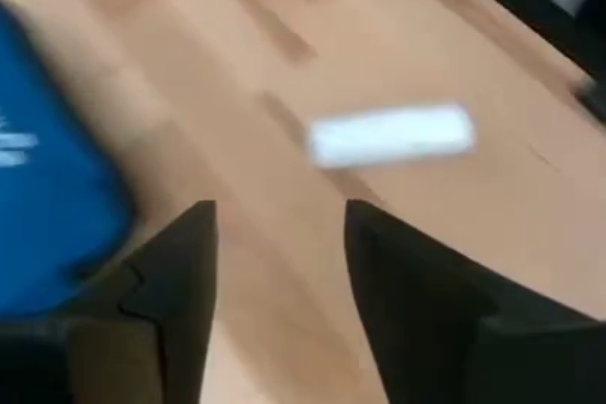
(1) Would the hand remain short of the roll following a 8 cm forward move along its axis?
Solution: yep
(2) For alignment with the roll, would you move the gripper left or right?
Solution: right
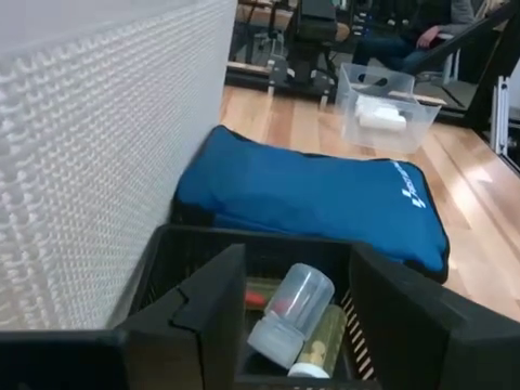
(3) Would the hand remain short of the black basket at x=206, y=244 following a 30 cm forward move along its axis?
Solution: nope
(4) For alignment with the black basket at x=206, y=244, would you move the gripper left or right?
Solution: left
